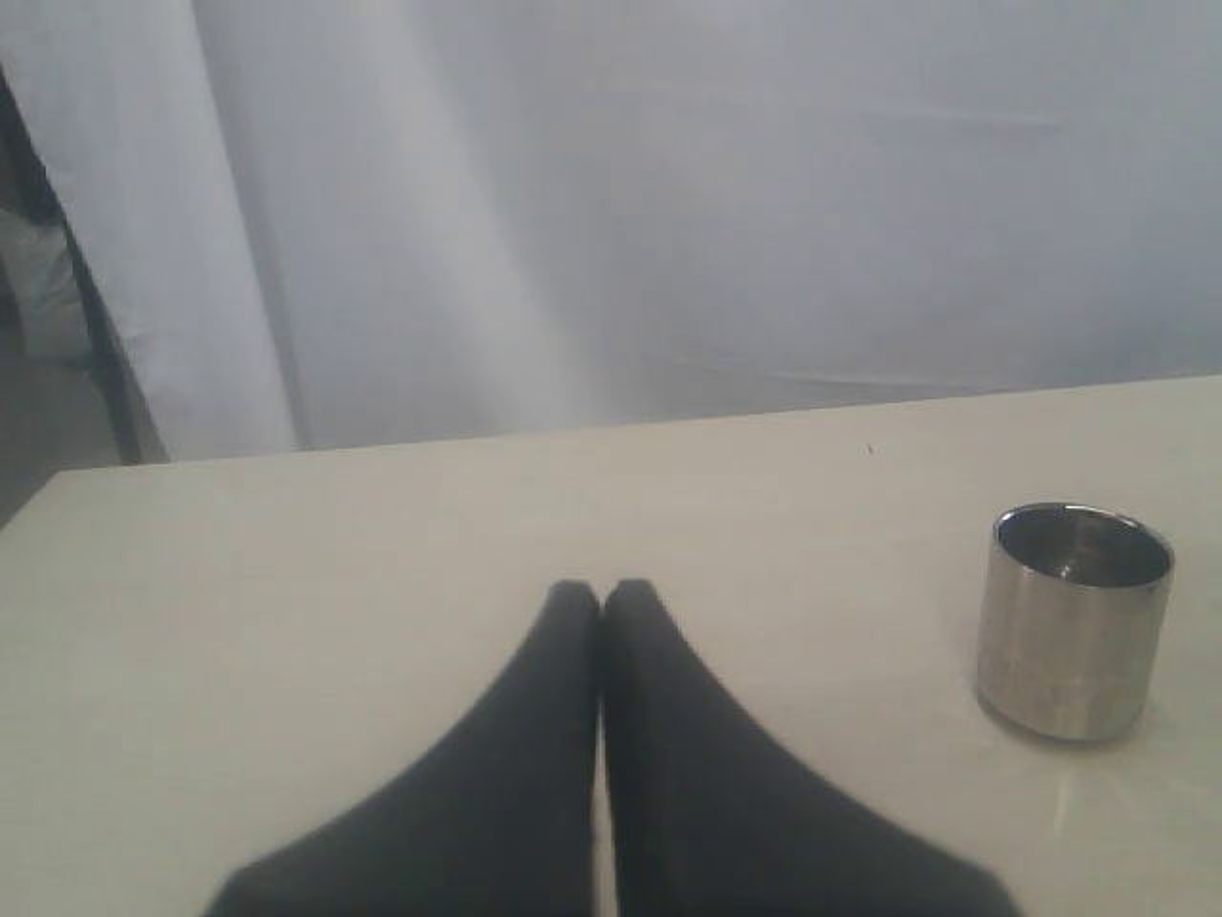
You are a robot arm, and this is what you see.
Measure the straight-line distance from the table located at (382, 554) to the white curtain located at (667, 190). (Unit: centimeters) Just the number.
42.5
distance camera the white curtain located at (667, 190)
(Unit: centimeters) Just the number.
82.8
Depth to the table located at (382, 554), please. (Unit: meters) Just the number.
0.573
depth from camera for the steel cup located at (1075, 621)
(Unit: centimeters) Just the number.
36.3
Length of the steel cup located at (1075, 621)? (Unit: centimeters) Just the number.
9.7
